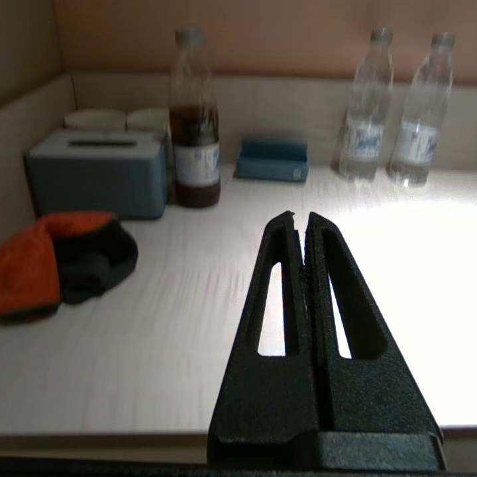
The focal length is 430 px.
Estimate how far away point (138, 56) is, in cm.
66.2
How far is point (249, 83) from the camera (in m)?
0.680
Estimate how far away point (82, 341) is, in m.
0.383
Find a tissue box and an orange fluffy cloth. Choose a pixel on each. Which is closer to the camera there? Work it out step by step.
Tissue box: at (97, 169), depth ≈ 52.1 cm
Orange fluffy cloth: at (67, 259), depth ≈ 43.3 cm
Compare the depths: 43.3 < 52.1
Closer to the camera: orange fluffy cloth
